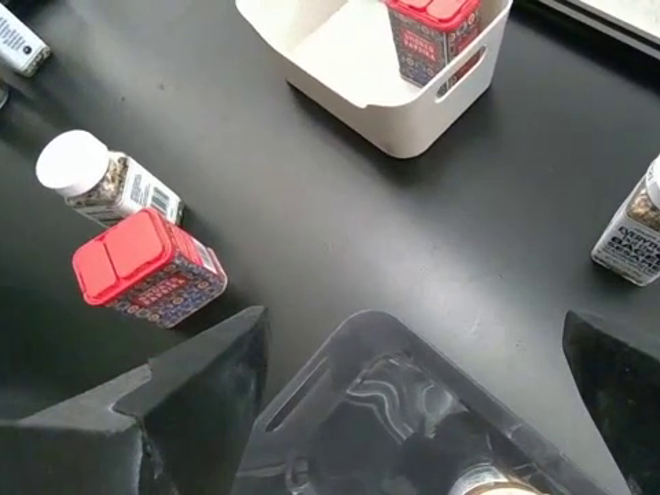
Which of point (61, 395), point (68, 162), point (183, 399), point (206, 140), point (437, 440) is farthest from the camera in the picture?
point (206, 140)

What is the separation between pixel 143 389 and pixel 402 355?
276 mm

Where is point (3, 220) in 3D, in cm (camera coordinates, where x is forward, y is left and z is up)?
(48.6, 32.8, 2.7)

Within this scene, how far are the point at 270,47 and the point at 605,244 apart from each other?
0.310m

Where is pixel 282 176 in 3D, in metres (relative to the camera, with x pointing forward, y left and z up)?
(0.416, 0.042, 0.064)

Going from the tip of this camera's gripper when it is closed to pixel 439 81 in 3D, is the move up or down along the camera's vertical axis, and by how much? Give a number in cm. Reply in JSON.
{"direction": "up", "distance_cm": 13.7}

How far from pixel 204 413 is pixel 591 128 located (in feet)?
1.271

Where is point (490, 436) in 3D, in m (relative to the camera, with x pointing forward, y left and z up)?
(0.290, -0.108, -0.127)

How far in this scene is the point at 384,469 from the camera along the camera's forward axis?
11.85 inches

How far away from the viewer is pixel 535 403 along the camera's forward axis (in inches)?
11.46

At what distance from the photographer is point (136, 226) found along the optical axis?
0.323 m

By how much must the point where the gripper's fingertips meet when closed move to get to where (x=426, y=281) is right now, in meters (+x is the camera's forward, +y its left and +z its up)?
(0.236, -0.054, -0.007)

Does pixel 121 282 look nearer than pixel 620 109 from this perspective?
Yes

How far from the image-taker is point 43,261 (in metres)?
0.451

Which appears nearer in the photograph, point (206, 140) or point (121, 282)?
point (121, 282)

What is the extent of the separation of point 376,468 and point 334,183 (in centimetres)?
23.0

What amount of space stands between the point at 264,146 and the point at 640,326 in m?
0.346

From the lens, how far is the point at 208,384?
7.9cm

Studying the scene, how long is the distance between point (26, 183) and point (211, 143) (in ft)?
0.678

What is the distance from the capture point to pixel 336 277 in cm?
36.5

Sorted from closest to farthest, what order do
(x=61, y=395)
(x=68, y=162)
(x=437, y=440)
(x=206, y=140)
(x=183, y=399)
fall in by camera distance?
(x=183, y=399) → (x=437, y=440) → (x=68, y=162) → (x=61, y=395) → (x=206, y=140)

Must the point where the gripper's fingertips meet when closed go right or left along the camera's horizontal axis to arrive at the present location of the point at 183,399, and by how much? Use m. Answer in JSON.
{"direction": "left", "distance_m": 0.044}

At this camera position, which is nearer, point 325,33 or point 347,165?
point 347,165

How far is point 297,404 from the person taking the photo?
33.5 cm

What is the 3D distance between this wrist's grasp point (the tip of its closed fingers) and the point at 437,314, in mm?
234

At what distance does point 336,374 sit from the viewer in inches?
13.18

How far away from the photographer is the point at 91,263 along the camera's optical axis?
322mm
